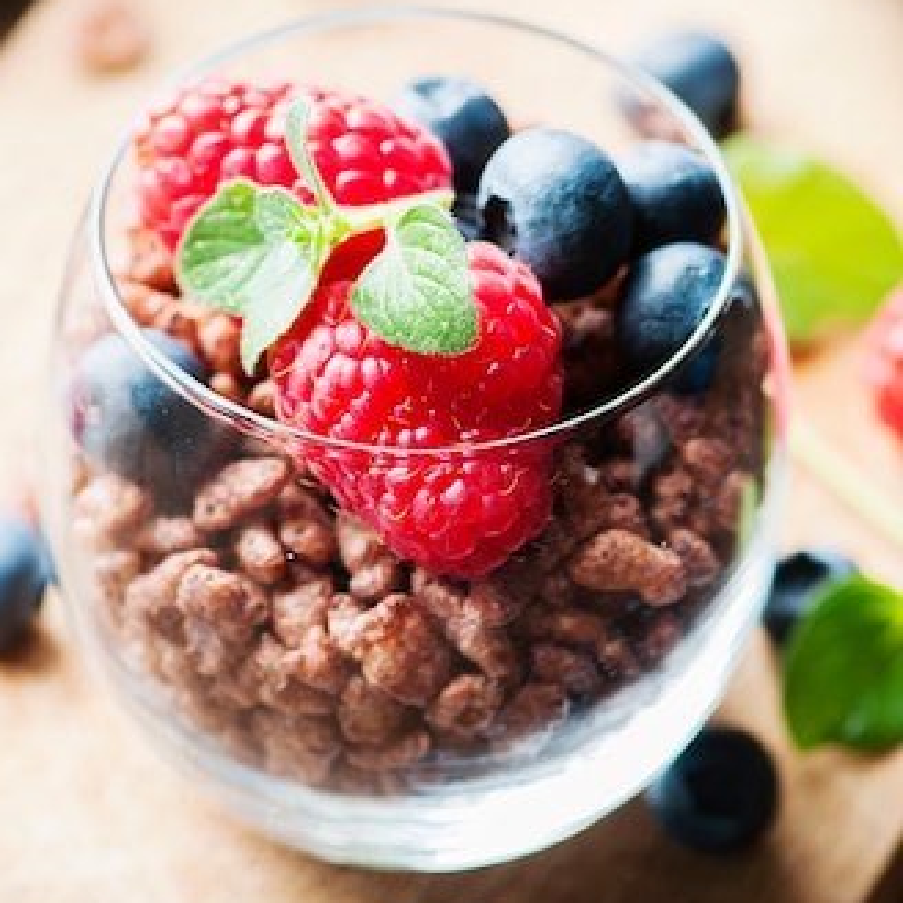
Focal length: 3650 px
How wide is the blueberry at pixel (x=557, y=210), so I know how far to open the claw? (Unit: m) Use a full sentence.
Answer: The real-world width of the blueberry at pixel (x=557, y=210) is close to 0.015m.
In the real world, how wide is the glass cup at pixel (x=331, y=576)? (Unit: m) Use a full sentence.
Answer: The span of the glass cup at pixel (x=331, y=576) from edge to edge is 0.065m.
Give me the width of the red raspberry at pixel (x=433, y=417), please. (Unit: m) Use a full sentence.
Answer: The span of the red raspberry at pixel (x=433, y=417) from edge to edge is 0.024m.
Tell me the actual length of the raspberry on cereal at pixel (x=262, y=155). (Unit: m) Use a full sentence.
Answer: The actual length of the raspberry on cereal at pixel (x=262, y=155) is close to 0.028m.
